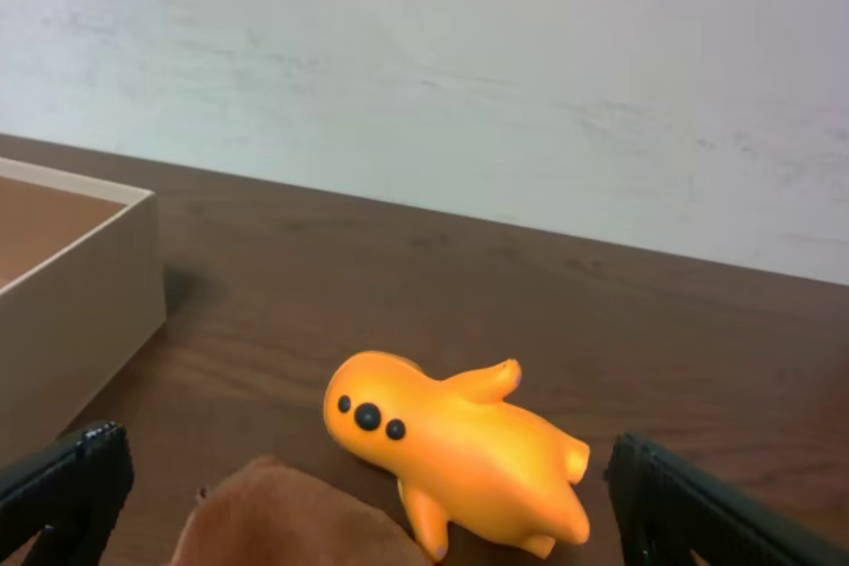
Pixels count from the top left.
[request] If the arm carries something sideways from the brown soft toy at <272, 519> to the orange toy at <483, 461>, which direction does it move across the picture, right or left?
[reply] right
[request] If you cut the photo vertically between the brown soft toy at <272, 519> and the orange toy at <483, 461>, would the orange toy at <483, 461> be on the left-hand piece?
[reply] no
